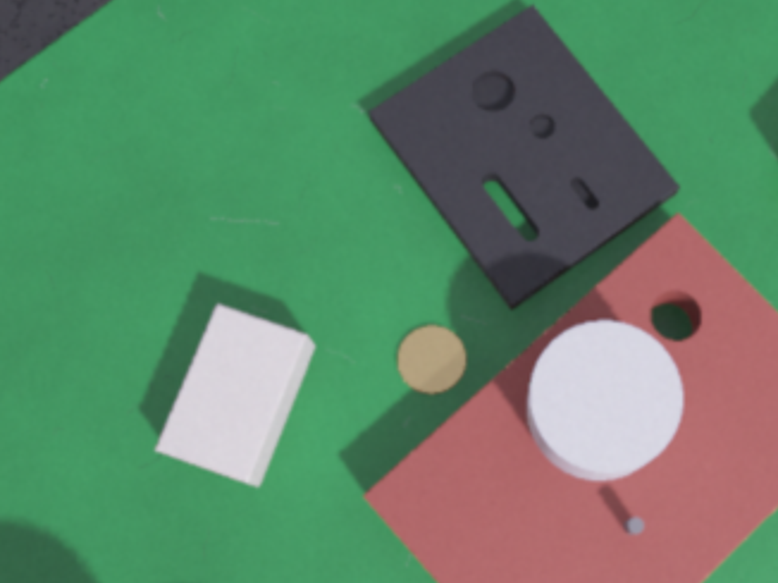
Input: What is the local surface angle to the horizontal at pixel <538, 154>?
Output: 0°.
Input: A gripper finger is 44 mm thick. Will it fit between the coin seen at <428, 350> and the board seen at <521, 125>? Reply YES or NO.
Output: NO.
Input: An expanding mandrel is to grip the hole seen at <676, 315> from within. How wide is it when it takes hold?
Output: 19 mm.
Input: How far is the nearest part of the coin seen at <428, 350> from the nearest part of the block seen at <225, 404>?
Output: 31 mm.
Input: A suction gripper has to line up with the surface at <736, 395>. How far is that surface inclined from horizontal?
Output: 0°.
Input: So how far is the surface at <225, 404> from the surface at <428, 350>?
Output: 75 mm.
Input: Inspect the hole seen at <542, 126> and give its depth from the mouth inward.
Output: 4 mm.
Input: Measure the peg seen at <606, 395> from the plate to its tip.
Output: 30 mm.
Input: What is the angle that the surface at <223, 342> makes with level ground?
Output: 0°.
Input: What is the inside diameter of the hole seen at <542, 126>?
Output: 10 mm.
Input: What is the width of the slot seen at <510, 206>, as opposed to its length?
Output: 7 mm.
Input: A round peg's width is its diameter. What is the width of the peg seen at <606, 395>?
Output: 49 mm.
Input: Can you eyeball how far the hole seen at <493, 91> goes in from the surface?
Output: 6 mm.
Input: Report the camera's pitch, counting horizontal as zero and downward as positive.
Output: 75°.
